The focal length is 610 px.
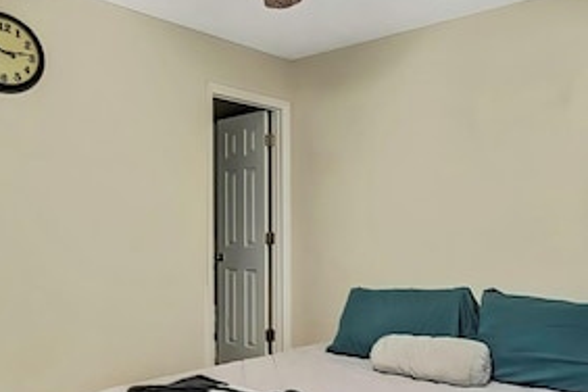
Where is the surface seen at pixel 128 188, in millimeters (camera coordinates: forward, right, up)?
(3716, -933, 33)

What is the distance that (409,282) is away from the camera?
3733 mm

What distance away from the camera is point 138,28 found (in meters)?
3.79

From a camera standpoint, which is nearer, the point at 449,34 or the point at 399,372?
the point at 399,372

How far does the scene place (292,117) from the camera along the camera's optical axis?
4552 mm

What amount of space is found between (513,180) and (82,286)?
244cm

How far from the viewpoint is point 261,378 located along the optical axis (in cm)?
261

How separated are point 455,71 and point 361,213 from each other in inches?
43.4

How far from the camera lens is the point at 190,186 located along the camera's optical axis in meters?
3.99

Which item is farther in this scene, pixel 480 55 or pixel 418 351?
pixel 480 55

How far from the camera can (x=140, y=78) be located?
12.5 feet

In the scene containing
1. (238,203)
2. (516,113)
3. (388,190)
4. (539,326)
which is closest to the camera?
(539,326)

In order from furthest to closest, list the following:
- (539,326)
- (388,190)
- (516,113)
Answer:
1. (388,190)
2. (516,113)
3. (539,326)

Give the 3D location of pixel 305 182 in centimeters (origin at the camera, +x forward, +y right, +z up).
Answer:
(444, 10, 9)

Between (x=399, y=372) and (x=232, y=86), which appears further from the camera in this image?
(x=232, y=86)

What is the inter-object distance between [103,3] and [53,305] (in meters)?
1.68

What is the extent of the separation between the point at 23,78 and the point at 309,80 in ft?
6.10

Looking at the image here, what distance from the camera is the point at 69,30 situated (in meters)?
3.52

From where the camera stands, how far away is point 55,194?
3.44 metres

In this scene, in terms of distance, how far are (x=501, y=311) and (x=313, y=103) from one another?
2266 mm

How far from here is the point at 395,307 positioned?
3003mm

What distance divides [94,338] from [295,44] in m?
2.24

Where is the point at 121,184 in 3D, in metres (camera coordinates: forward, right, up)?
(3.69, -0.96, 0.06)
